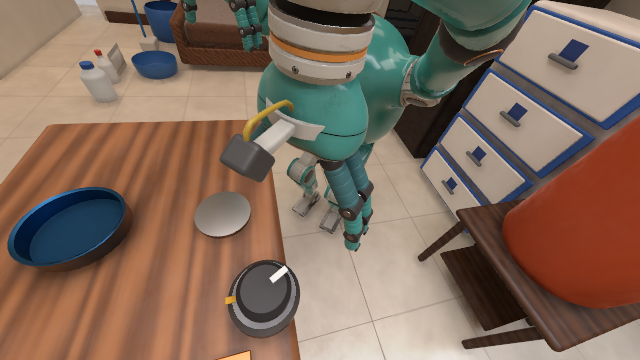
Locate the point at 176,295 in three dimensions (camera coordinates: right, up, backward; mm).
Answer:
(-238, -192, -376)

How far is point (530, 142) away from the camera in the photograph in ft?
3.45

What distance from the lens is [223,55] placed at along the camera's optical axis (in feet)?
7.58

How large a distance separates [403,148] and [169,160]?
6.015 ft

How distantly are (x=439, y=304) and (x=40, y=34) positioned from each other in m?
4.08

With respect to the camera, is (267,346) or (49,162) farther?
(49,162)

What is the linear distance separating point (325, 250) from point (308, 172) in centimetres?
49.9

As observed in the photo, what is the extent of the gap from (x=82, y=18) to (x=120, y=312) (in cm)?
414.7

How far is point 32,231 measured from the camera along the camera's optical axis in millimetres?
396

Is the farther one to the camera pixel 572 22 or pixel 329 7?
pixel 572 22

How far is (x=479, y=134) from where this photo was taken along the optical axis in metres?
1.29

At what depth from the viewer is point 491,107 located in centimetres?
120.9

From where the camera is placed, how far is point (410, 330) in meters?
1.09

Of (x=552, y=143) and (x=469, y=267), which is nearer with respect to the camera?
(x=552, y=143)

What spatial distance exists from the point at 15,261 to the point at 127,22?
12.320 feet

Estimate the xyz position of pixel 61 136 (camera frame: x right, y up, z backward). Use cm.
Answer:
(-63.5, 10.7, -55.7)

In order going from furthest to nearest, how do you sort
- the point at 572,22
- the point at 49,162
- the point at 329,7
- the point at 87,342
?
the point at 572,22, the point at 49,162, the point at 87,342, the point at 329,7

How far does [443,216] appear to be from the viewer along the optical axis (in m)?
1.57

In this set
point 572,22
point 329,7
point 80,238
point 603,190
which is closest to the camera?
point 329,7

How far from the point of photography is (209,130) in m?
0.65

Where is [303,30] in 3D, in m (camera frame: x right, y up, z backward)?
(-0.008, 0.071, -0.108)

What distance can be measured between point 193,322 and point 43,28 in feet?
11.91

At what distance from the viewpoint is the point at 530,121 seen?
1.04 m
